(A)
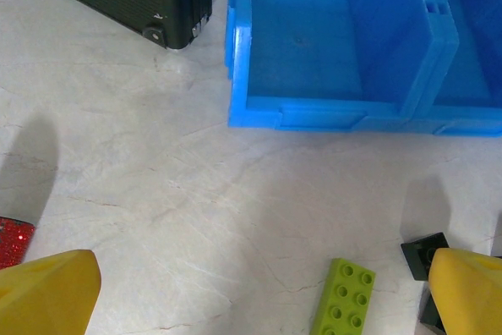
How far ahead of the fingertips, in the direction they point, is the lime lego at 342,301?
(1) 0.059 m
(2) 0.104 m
2
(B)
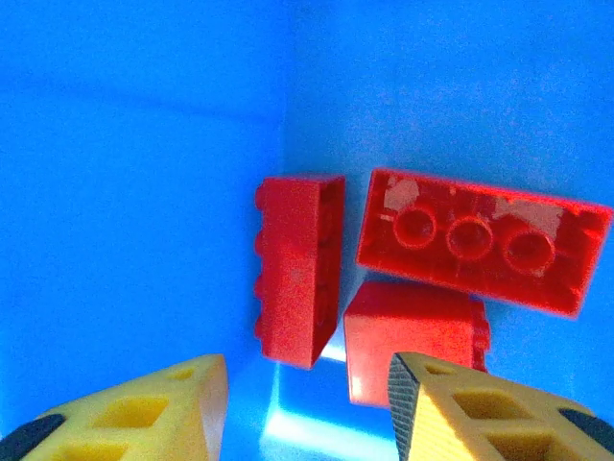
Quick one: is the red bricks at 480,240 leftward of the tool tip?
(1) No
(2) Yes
1
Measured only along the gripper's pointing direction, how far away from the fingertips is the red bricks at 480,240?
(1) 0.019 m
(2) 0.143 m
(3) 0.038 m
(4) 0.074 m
3
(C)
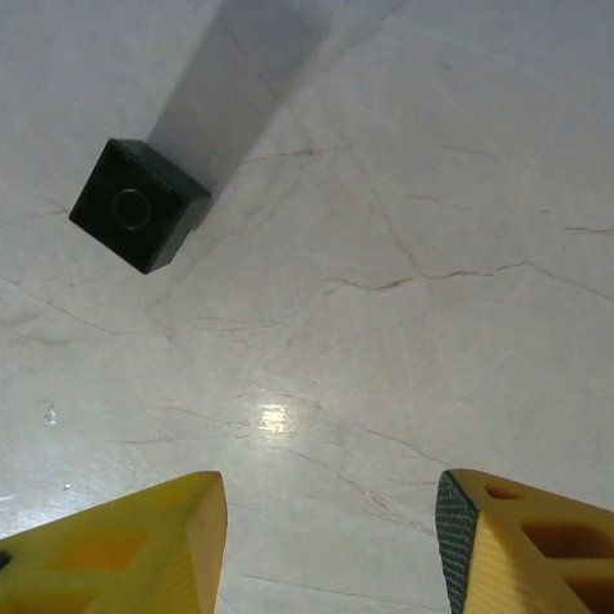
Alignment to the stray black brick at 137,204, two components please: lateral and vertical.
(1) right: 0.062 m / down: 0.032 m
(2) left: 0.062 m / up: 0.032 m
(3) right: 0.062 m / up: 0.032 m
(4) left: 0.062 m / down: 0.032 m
2
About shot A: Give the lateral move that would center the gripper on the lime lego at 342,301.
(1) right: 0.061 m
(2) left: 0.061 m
1
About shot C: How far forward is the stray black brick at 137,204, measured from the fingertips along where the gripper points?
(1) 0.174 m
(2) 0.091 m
2
